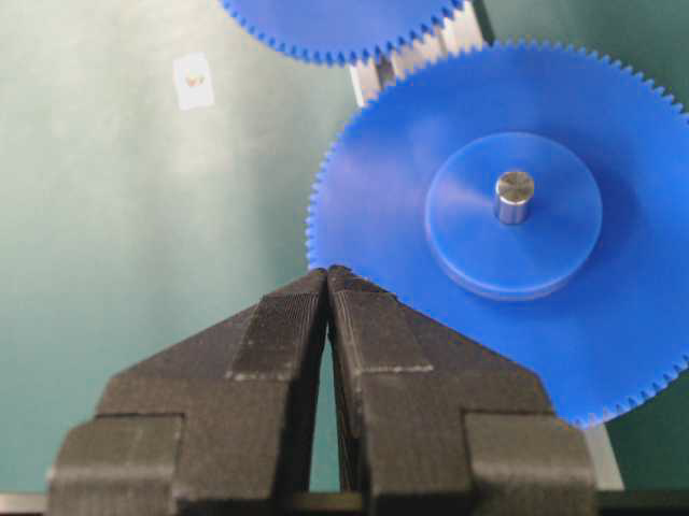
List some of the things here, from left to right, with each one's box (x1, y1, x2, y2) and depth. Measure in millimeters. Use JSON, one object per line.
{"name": "small white card", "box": [173, 53, 214, 111], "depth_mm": 357}
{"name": "blue plastic gear", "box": [306, 42, 689, 426], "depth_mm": 229}
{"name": "metal shaft", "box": [494, 170, 535, 225], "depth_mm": 221}

